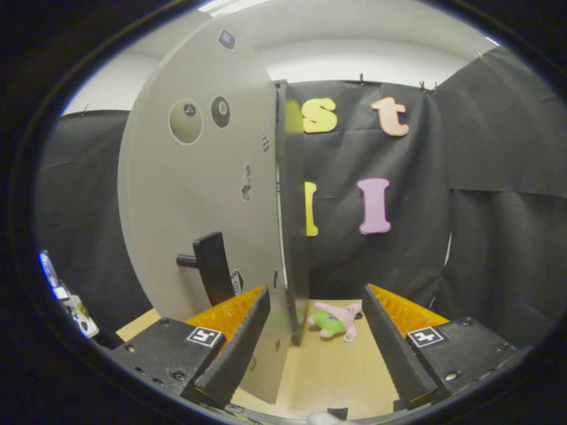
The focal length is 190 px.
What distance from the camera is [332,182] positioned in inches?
36.36

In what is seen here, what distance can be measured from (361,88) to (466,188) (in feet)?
2.792

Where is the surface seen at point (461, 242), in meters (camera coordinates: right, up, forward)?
(0.877, -0.168, 0.649)

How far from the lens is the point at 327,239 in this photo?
0.955m

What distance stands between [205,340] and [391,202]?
978mm

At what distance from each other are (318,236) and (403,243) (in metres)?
0.453

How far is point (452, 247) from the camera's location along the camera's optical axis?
0.721 metres

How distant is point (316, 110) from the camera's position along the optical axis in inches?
35.27

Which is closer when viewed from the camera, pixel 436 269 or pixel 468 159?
pixel 468 159

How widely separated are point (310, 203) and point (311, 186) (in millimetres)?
96

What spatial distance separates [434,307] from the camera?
77.2 cm

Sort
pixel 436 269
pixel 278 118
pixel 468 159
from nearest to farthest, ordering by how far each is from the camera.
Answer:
pixel 278 118 → pixel 468 159 → pixel 436 269

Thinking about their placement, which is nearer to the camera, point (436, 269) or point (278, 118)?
point (278, 118)

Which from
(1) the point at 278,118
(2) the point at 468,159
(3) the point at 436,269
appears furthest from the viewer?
(3) the point at 436,269

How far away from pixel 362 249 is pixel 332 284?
11.42 inches

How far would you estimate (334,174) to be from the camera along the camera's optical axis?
91.7 cm

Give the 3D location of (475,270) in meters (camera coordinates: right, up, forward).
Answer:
(0.874, -0.308, 0.520)

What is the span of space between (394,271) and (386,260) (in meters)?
0.103

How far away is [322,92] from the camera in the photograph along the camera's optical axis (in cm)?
88.6

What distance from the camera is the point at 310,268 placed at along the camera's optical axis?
99.4 cm

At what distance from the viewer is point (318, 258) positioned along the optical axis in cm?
97.6

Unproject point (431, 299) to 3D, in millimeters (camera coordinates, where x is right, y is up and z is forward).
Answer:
(888, -621, 815)

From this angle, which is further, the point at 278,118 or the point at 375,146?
the point at 375,146
